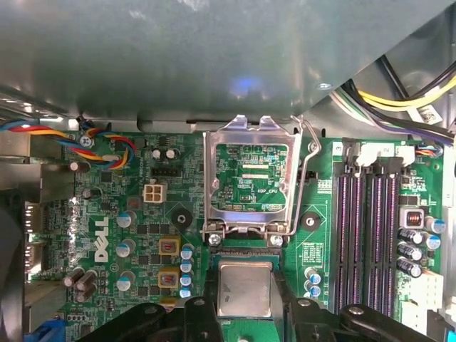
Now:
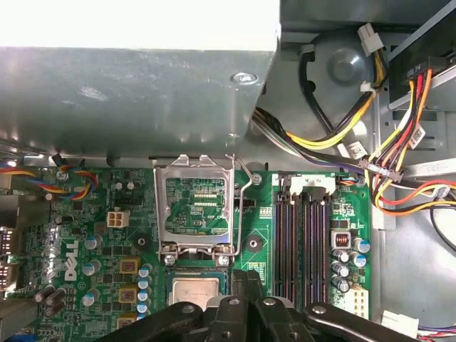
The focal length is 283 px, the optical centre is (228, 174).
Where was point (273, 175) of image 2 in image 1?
[335, 143]
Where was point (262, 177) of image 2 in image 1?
[322, 144]
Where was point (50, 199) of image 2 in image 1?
[75, 169]
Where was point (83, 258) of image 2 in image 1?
[115, 237]
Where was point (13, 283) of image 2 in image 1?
[38, 265]
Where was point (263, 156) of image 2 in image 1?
[319, 121]
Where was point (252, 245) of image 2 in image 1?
[308, 223]
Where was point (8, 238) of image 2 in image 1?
[28, 214]
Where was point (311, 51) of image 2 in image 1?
out of view
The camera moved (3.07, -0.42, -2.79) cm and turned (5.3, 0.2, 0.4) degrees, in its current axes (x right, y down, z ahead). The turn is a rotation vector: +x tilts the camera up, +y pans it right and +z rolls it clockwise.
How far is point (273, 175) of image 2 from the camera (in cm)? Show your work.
Match in image 1: (335, 143)
Lens distortion: small
Corrected for the turn = (335, 143) rotated by (-5.3, -0.2, -0.4) degrees = (333, 169)
Disparity in x = 333 - 273 = 60 px
Pixels from centre = 333 - 228 = 105 px
Depth = (focal length · move right - pixels from centre · move ahead) / disparity = (283 · 3.07 - 105 · (-2.79)) / 60 = (868.81 - (-292.95)) / 60 = 1161.76 / 60 = 19.4 cm
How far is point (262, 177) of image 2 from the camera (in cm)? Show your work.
Match in image 1: (322, 144)
Lens distortion: small
Corrected for the turn = (322, 144) rotated by (-5.3, -0.2, -0.4) degrees = (320, 170)
Disparity in x = 320 - 262 = 58 px
Pixels from centre = 320 - 228 = 92 px
Depth = (focal length · move right - pixels from centre · move ahead) / disparity = (283 · 3.07 - 92 · (-2.79)) / 58 = (868.81 - (-256.68)) / 58 = 1125.49 / 58 = 19.4 cm
